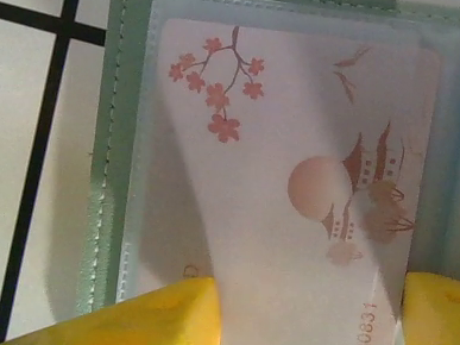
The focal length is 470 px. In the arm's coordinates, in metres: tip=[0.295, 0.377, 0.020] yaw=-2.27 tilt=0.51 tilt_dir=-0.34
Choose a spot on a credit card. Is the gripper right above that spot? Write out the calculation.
Credit card: pixel (300, 193)
Spot straight below the gripper: (309, 300)
Offset right in the image ≈ -0.001 m
Offset up in the image ≈ 0.023 m
Image right, in the arm's axes = (cos(yaw), sin(yaw)) = (cos(-2.27), sin(-2.27)) = (-0.644, -0.765)
Image up, in the arm's axes = (-sin(yaw), cos(yaw)) = (0.765, -0.644)
Move = offset right * image right + offset up * image up = -0.001 * (-0.644, -0.765) + 0.023 * (0.765, -0.644) = (0.018, -0.014) m
Goal = tip + move = (0.295, 0.377) + (0.018, -0.014) = (0.313, 0.363) m
Length of the move = sqrt(0.018^2 + (-0.014)^2) = 0.023 m
Lined up (within 0.02 m)? 0.023 >= 0.02, so no
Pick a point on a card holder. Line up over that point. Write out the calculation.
Card holder: pixel (109, 135)
Spot straight below the gripper: (309, 300)
Offset right in the image ≈ -0.046 m
Offset up in the image ≈ 0.034 m
Image right, in the arm's axes = (cos(yaw), sin(yaw)) = (cos(-2.27), sin(-2.27)) = (-0.644, -0.765)
Image up, in the arm's axes = (-sin(yaw), cos(yaw)) = (0.765, -0.644)
Move = offset right * image right + offset up * image up = -0.046 * (-0.644, -0.765) + 0.034 * (0.765, -0.644) = (0.056, 0.013) m
Goal = tip + move = (0.295, 0.377) + (0.056, 0.013) = (0.351, 0.390) m
Length of the move = sqrt(0.056^2 + 0.013^2) = 0.057 m
Lined up already (within 0.02 m)? 0.057 >= 0.02, so no
